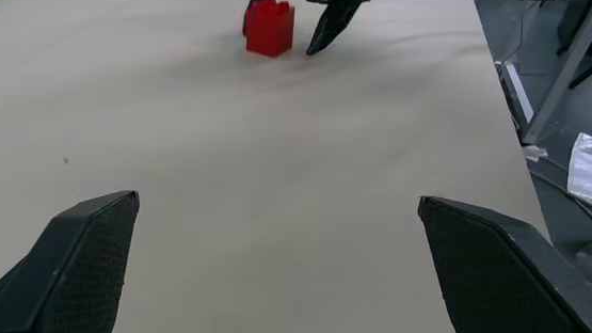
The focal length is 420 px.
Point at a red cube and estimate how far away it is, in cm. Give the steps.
Position in the image: (270, 20)
Opposite edges: (247, 26), (292, 29)
Size in the image = sqrt((292 - 247)^2 + (29 - 26)^2) = 45 px
Physical size: about 4.1 cm
Distance = focal length * physical size / size in the image = 420 * 4.1 / 45 = 38.3 cm
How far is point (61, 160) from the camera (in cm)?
26.0
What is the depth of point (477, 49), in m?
0.383
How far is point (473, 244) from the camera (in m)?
0.079
